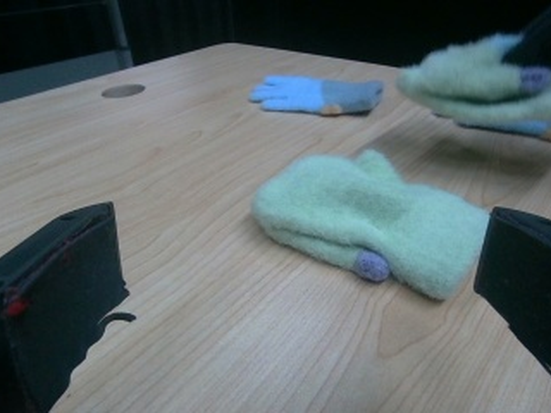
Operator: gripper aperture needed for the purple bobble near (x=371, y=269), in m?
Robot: 0.015 m.
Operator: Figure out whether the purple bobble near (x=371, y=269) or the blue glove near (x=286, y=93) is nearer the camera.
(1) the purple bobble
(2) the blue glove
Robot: (1)
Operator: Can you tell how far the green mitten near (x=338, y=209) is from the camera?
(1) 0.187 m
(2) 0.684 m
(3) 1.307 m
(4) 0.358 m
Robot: (1)
